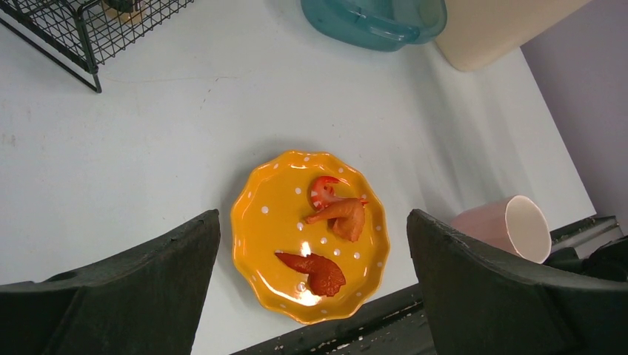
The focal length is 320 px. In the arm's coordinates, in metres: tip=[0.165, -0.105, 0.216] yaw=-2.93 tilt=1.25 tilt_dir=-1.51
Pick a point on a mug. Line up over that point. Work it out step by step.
Mug: pixel (518, 214)
Spot straight below the gripper: (234, 259)
Gap right in the picture ≈ 0.345 m
Gap up in the picture ≈ 0.063 m
Picture right, in the arm's axes = (cos(yaw), sin(yaw)) = (cos(-2.93), sin(-2.93)) = (-0.978, -0.210)
Picture up, in the arm's axes = (-sin(yaw), cos(yaw)) = (0.210, -0.978)
Move = gap right × picture right + gap up × picture up = 0.345 × (-0.978, -0.210) + 0.063 × (0.210, -0.978) = (-0.324, -0.134) m
Target = tip + move = (0.165, -0.105) + (-0.324, -0.134) = (-0.159, -0.239) m
Distance to move = √((-0.324)² + (-0.134)²) = 0.351 m
Lined up to begin with (within 0.02 m)? 0.351 ≥ 0.02, so no
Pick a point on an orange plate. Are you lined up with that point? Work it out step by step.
Orange plate: pixel (271, 208)
Spot straight below the gripper: (234, 259)
Gap right in the picture ≈ 0.038 m
Gap up in the picture ≈ 0.059 m
Picture right, in the arm's axes = (cos(yaw), sin(yaw)) = (cos(-2.93), sin(-2.93)) = (-0.978, -0.210)
Picture up, in the arm's axes = (-sin(yaw), cos(yaw)) = (0.210, -0.978)
Move = gap right × picture right + gap up × picture up = 0.038 × (-0.978, -0.210) + 0.059 × (0.210, -0.978) = (-0.025, -0.066) m
Target = tip + move = (0.165, -0.105) + (-0.025, -0.066) = (0.140, -0.171) m
Distance to move = √((-0.025)² + (-0.066)²) = 0.071 m
Lined up (within 0.02 m)? 0.071 ≥ 0.02, so no
